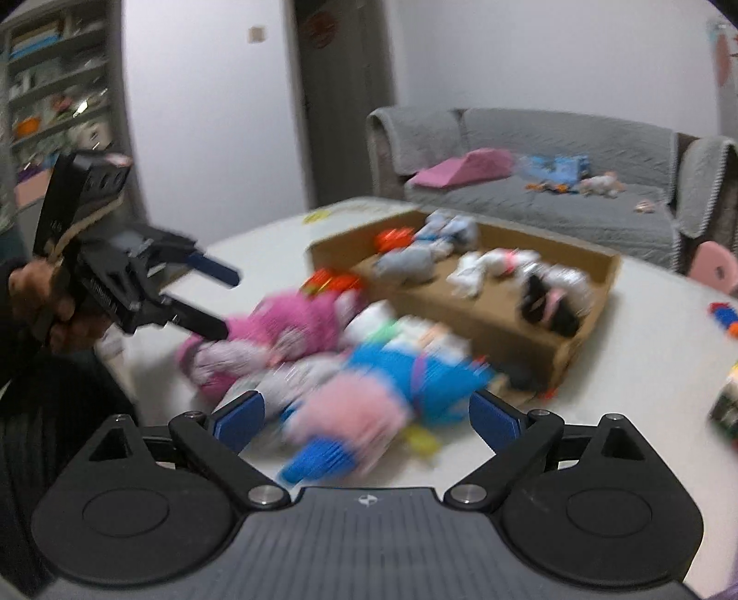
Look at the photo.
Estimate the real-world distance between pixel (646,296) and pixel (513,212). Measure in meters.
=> 0.897 meters
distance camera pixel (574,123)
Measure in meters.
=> 1.218 meters
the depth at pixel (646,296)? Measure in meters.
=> 0.331 meters
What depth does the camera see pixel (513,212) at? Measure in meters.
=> 1.137 meters
